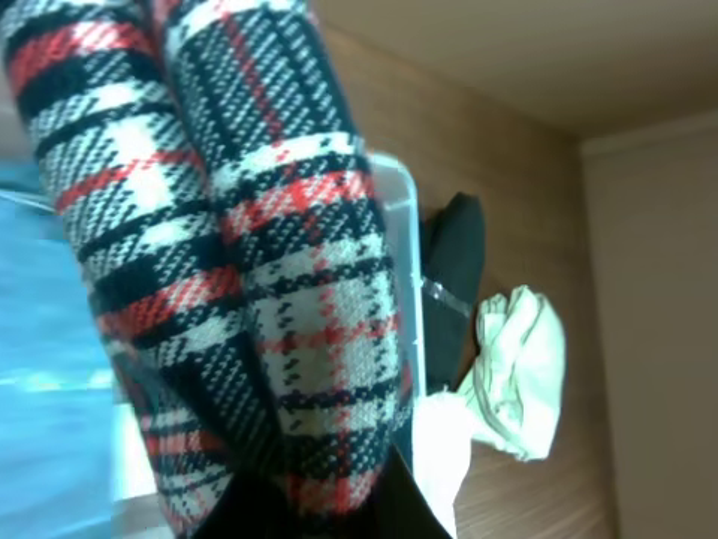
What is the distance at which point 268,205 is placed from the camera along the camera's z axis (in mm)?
63

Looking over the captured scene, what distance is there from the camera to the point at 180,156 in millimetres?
68

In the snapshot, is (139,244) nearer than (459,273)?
Yes

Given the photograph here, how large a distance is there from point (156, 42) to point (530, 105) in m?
0.773

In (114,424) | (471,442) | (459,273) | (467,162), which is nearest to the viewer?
(114,424)

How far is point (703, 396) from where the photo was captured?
0.782 meters

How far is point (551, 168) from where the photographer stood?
2.698 ft

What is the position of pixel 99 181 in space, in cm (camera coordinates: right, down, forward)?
(-3.6, -1.2, 6.4)

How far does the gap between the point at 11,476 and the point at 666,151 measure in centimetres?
96.6

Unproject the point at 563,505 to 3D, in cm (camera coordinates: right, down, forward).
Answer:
(29.0, 33.7, 70.7)

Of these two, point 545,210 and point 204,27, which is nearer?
point 204,27

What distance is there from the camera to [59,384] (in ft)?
0.919

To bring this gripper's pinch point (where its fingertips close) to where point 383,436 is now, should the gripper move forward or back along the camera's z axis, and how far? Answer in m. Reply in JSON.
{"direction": "back", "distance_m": 0.026}

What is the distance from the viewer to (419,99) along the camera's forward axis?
61.5 centimetres

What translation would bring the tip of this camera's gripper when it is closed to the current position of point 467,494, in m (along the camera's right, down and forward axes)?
(0.133, 0.229, 0.478)

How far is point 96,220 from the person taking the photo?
0.214 feet

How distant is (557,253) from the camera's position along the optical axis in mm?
795

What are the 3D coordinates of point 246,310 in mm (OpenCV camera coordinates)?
(-16, 6, 69)

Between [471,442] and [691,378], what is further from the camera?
[691,378]

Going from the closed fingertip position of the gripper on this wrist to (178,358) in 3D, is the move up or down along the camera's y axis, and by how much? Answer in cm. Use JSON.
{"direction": "up", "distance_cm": 2.1}

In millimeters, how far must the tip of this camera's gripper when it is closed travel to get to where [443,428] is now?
443

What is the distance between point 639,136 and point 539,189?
234 millimetres

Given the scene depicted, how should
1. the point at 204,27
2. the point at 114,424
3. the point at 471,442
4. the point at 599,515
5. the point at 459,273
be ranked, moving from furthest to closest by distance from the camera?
1. the point at 599,515
2. the point at 471,442
3. the point at 459,273
4. the point at 114,424
5. the point at 204,27

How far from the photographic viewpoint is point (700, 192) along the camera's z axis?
0.808 metres

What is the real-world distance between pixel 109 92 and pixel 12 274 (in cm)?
26.1

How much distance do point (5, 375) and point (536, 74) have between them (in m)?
0.677

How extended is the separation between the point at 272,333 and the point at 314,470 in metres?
0.020
